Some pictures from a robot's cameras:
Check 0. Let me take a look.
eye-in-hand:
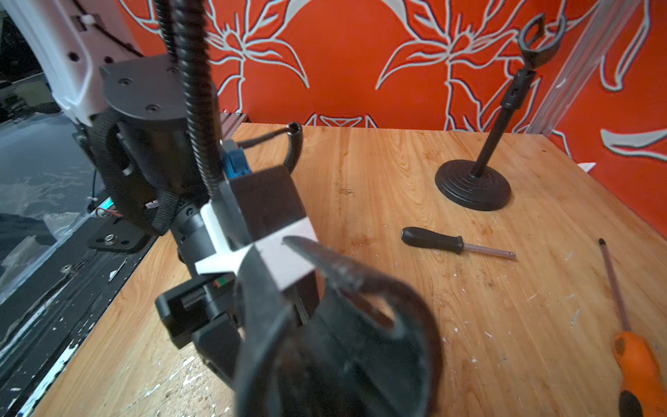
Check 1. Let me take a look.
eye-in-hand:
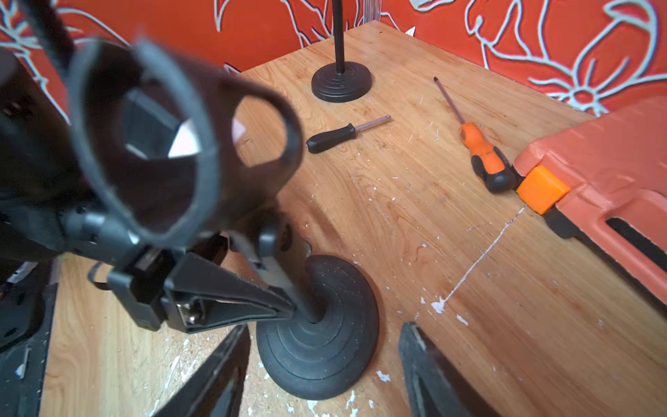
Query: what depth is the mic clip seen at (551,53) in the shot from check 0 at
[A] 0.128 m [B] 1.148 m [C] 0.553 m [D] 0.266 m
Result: [D]
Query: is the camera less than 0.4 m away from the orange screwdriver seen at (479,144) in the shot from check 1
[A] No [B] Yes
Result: [B]
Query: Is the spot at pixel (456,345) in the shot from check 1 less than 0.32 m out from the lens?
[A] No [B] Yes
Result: [B]
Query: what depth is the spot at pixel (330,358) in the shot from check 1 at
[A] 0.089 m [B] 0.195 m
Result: [B]
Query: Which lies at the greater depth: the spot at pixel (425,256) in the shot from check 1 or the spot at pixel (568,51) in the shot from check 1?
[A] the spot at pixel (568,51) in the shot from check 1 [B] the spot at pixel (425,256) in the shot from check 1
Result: [A]
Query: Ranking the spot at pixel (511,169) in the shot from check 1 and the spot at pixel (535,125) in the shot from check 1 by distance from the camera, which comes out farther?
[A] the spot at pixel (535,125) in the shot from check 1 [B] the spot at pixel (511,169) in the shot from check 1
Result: [A]
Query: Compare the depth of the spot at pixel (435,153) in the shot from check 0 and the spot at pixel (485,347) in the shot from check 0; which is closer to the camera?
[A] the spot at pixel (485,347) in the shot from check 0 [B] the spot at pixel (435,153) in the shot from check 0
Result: [A]
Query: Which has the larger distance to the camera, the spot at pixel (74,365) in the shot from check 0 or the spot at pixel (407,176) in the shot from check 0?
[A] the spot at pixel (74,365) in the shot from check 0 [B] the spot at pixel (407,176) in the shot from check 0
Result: [B]
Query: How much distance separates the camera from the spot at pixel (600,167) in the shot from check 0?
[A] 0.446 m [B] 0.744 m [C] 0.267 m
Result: [A]
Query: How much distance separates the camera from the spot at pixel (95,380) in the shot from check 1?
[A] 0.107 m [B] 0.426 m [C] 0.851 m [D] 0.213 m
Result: [D]
